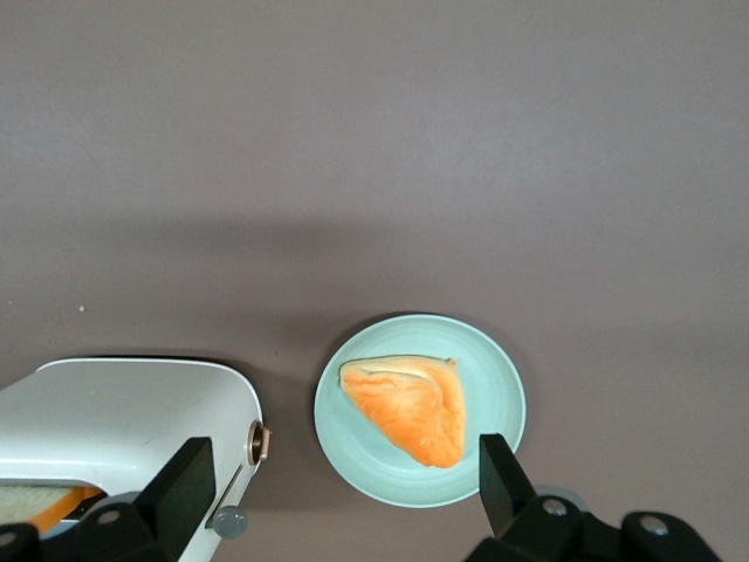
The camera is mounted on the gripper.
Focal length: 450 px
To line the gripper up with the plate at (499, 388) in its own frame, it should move 12.4 centimetres to the right and 8.4 centimetres down.
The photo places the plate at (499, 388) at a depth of 43.5 centimetres.
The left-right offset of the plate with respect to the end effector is 12.4 centimetres to the right.
